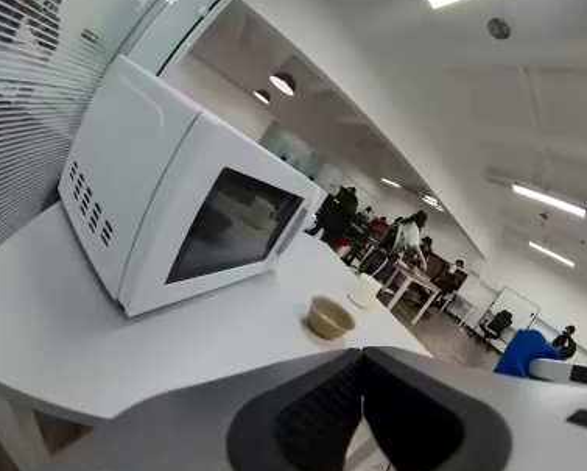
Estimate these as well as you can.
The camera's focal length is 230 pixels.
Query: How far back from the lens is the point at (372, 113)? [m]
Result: The depth is 2.596 metres.
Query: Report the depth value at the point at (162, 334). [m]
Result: Approximately 0.285 metres.
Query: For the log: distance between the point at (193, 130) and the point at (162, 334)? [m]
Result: 0.244 metres or so.
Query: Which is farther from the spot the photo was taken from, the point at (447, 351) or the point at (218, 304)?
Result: Looks like the point at (447, 351).
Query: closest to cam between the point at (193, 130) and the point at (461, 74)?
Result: Looks like the point at (193, 130).
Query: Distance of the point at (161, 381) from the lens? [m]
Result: About 0.228 metres from the camera.
